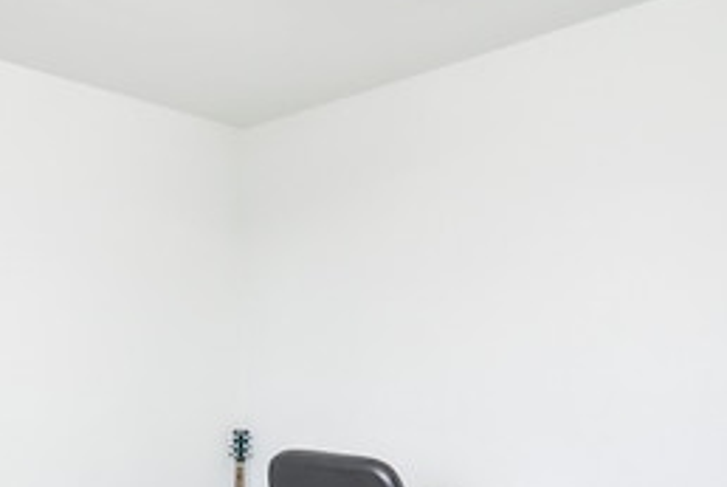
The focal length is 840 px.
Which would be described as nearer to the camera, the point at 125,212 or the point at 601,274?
the point at 601,274

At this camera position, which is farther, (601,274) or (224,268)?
(224,268)

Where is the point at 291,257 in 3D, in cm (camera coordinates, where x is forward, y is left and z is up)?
(362, 32, -7)

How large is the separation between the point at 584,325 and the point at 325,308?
107 centimetres

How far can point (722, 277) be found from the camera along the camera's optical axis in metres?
2.57

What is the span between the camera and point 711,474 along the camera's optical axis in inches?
98.5

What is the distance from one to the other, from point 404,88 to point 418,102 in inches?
3.7

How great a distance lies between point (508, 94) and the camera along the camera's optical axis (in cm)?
306

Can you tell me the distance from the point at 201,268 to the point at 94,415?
33.3 inches

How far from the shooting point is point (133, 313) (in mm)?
3312

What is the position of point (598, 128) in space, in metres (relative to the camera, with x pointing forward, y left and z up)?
(2.85, -0.70, 0.33)

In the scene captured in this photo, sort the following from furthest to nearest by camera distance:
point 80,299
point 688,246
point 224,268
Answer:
1. point 224,268
2. point 80,299
3. point 688,246

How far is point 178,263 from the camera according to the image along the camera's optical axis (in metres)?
3.54

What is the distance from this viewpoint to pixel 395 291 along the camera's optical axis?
3.25 m

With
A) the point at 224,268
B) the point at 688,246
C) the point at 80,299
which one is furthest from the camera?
the point at 224,268

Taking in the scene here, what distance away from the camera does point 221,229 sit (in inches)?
148

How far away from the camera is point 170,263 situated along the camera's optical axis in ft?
11.5

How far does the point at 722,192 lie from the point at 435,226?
0.93 meters

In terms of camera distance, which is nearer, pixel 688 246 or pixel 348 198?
pixel 688 246

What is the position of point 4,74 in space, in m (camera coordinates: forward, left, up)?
(2.96, 1.29, 0.60)

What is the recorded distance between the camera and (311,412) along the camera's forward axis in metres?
3.44

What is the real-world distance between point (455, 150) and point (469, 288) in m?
0.49

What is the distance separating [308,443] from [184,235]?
1040 millimetres
